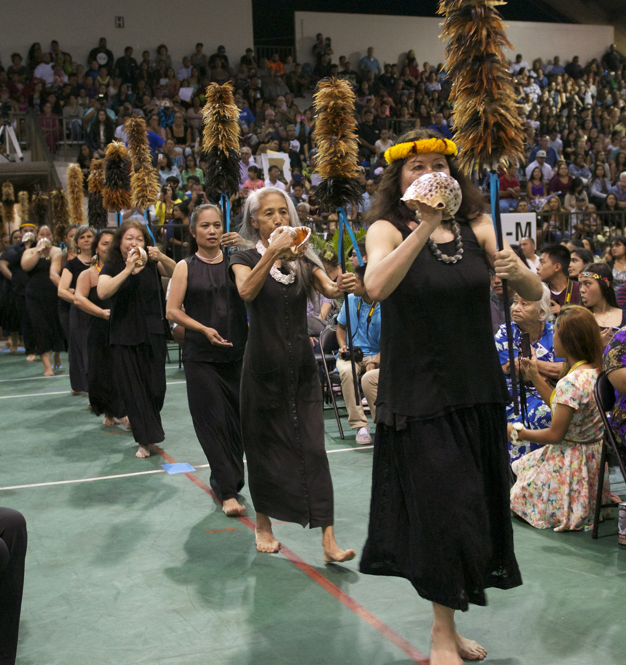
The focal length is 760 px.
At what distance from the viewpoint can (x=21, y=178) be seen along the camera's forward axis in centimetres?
1579

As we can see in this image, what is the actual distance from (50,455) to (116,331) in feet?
3.94

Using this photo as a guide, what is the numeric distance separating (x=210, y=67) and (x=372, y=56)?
4.85 meters

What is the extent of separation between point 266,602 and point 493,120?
2.20m

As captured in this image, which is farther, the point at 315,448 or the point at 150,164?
the point at 150,164

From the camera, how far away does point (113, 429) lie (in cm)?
707

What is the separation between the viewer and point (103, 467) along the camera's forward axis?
5.74 m

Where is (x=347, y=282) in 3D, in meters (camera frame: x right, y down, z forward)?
(0.15, -0.21, 3.23)

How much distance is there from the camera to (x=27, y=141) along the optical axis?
16476 mm

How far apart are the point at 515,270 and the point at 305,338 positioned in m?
1.57

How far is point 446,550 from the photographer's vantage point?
8.25 ft

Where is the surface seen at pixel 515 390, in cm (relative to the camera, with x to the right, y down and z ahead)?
(73, 21, 275)

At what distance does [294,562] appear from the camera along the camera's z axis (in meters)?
3.78

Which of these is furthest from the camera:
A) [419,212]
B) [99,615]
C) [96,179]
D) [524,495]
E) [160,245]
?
[160,245]

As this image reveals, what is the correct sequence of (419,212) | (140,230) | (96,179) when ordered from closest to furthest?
1. (419,212)
2. (140,230)
3. (96,179)

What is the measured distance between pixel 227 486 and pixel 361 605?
5.02 ft

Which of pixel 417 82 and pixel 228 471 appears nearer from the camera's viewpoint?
pixel 228 471

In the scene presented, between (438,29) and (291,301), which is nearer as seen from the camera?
(291,301)

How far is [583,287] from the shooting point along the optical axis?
5740mm

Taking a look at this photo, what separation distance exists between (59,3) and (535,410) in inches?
726

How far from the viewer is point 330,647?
2894mm

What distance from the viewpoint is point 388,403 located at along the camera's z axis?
2624 millimetres

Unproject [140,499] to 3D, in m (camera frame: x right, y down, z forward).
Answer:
(-1.12, 1.08, 4.93)
